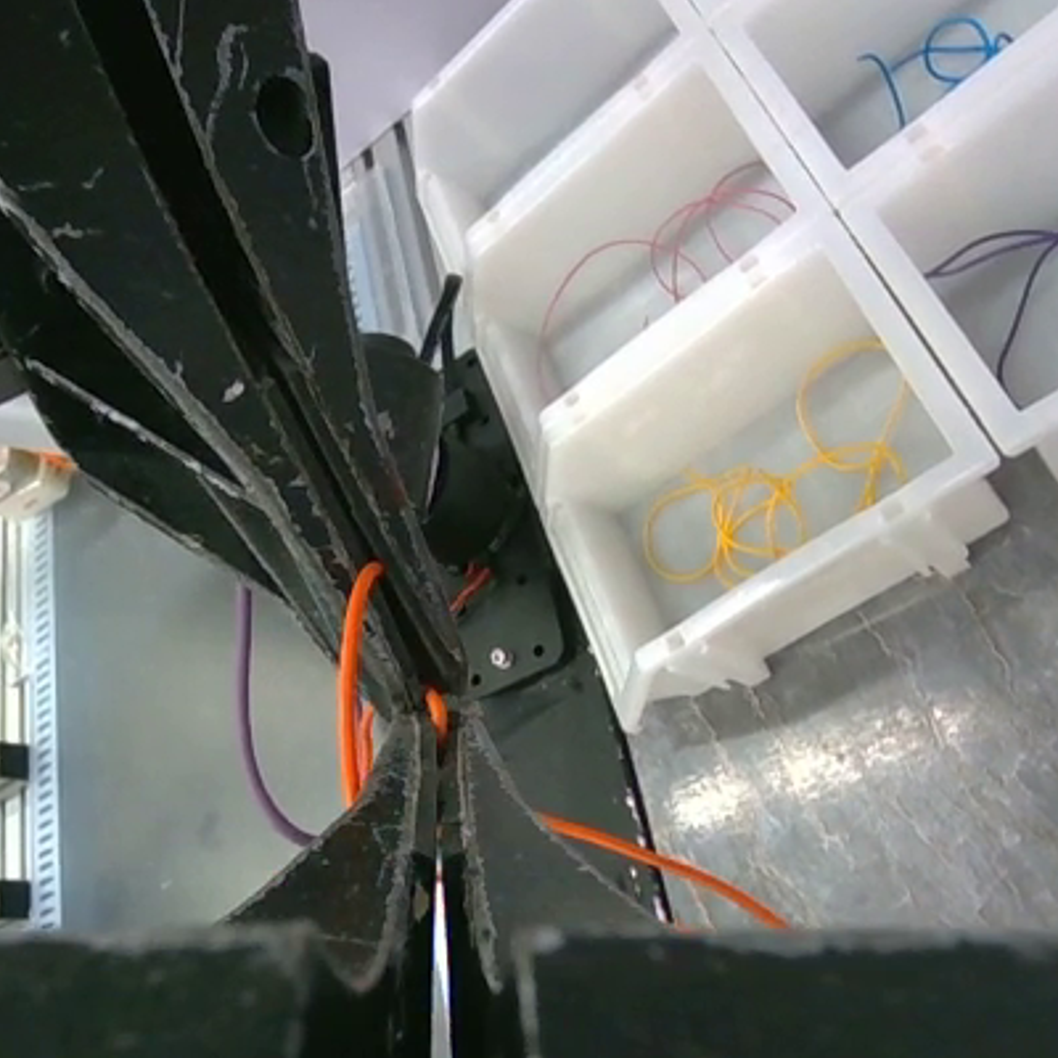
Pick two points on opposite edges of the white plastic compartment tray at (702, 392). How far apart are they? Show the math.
True size: about 13.8 cm
Opposite edges: (659, 320), (826, 620)
Size in pixels = sqrt((826 - 659)^2 + (620 - 320)^2) = 343 px
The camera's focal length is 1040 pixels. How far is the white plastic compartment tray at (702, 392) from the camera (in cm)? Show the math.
Depth = focal length * true size / size in pixels = 1040 * 13.8 / 343 = 41.8 cm
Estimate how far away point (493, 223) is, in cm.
49.7
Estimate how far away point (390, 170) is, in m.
0.688
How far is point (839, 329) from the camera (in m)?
0.420
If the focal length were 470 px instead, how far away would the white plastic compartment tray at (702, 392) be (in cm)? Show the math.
Depth = focal length * true size / size in pixels = 470 * 13.8 / 343 = 18.9 cm
